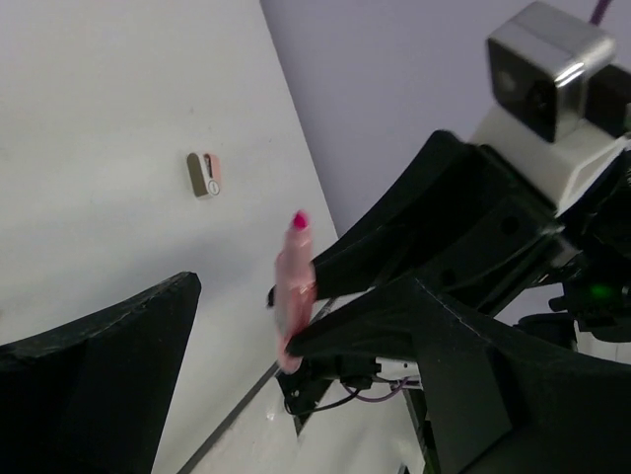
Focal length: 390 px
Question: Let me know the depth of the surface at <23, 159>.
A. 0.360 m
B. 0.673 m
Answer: A

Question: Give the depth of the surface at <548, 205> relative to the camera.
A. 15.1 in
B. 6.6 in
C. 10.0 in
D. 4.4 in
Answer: B

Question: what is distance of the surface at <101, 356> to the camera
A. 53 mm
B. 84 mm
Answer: B

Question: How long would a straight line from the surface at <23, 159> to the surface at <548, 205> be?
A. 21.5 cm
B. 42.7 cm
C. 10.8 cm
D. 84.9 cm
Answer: B

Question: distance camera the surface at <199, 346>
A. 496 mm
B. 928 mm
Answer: A

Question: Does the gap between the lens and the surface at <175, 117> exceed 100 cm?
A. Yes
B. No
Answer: B

